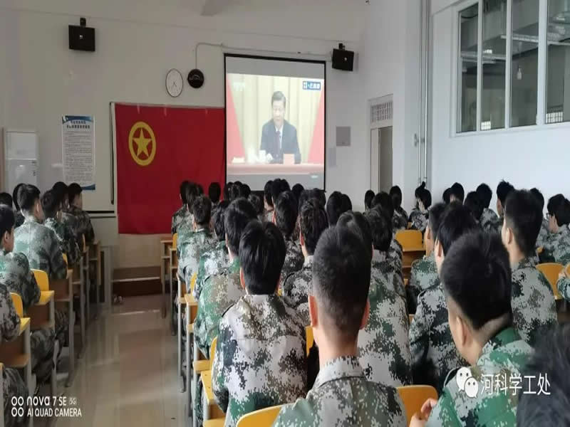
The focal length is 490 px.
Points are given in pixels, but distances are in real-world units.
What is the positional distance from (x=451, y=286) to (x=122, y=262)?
5837 millimetres

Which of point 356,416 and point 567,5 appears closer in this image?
point 356,416

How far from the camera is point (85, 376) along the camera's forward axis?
3.67 meters

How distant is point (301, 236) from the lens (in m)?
2.62

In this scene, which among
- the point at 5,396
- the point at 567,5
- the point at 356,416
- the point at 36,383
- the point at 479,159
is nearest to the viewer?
the point at 356,416

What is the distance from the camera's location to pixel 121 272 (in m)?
6.42

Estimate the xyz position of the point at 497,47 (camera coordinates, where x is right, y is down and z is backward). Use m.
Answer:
(2.46, -1.92, -5.62)

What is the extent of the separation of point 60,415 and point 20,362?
671 millimetres

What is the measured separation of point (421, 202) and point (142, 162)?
11.9ft

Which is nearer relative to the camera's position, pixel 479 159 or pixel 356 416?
pixel 356 416

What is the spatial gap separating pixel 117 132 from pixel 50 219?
90.8 inches

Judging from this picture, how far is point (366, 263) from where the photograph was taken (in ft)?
3.84

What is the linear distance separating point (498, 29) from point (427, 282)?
4060mm

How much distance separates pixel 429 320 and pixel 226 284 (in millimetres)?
938

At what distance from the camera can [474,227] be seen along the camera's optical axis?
80.8 inches

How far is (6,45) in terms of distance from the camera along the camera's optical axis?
18.9 feet

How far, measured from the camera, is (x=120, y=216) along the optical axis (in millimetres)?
6379

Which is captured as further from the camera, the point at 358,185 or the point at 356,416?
the point at 358,185

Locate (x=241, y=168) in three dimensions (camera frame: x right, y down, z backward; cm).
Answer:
(-63, -65, -701)

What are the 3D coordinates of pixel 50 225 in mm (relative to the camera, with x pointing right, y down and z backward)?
(-2012, 107, -4180)

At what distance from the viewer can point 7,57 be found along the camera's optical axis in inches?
227

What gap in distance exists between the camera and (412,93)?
21.3 ft

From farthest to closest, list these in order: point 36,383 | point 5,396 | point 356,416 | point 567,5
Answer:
point 567,5 > point 36,383 > point 5,396 > point 356,416
